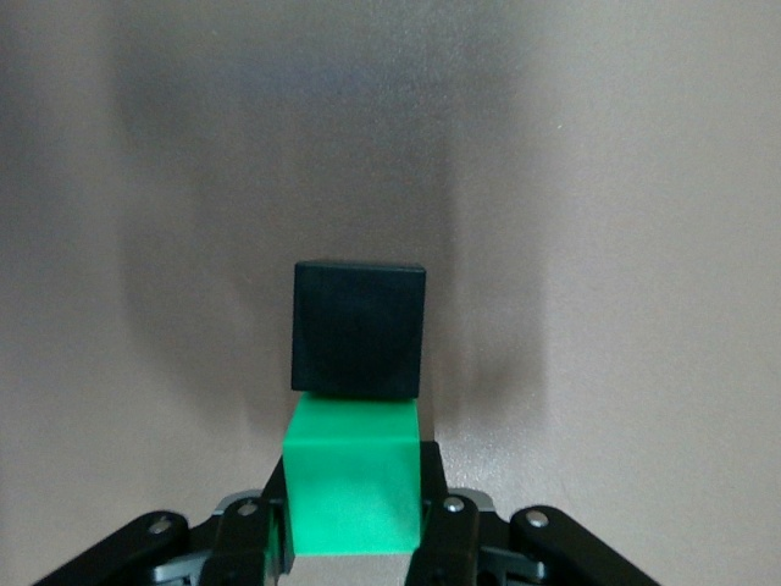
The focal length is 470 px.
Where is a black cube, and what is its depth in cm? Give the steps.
Pixel: (359, 327)
Opposite edges: (354, 398), (360, 262)
Size in pixels = √((360 − 354)² + (398 − 262)²) = 136 px
Real size ≈ 3.9 cm
Depth = focal length × real size ÷ size in pixels = 470 × 3.9 ÷ 136 = 13.5 cm
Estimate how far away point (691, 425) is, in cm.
16.4
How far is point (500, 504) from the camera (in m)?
0.167
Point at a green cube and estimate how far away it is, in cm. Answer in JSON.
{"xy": [352, 480], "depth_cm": 11.9}
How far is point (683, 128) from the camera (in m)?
0.154
